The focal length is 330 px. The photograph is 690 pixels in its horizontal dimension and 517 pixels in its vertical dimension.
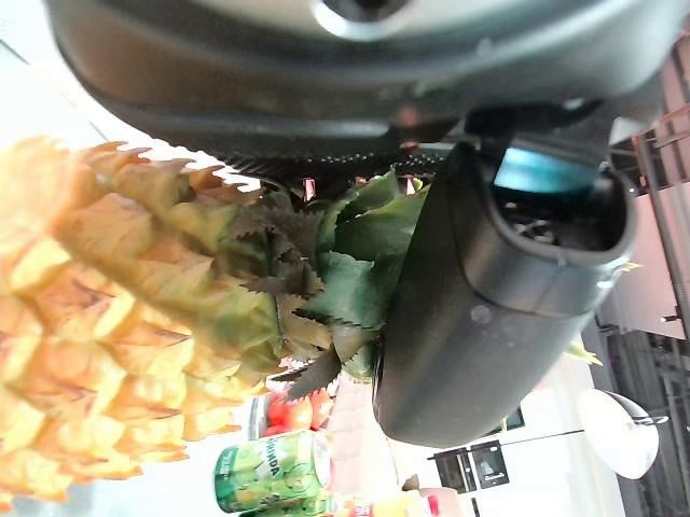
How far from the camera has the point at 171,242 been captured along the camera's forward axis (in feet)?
0.256

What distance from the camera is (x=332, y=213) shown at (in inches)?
3.15

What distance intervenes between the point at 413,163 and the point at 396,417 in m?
0.061

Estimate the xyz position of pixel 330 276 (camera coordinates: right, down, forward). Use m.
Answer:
(-0.007, 0.000, 0.079)

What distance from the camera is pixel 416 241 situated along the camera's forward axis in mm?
66

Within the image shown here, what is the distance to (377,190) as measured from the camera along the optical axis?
8.7cm

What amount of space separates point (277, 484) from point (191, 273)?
0.985ft

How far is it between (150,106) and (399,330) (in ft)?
0.202

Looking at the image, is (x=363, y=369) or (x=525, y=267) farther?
(x=363, y=369)

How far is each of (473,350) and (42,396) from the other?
0.092 m

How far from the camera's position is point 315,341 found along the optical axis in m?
0.084

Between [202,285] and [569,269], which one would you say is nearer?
[569,269]

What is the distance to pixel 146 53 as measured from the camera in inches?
1.74

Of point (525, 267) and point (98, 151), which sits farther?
point (98, 151)

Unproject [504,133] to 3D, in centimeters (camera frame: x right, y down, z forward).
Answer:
(2.2, -2.2, 4.9)

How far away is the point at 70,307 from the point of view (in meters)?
0.071

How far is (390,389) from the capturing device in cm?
7.9
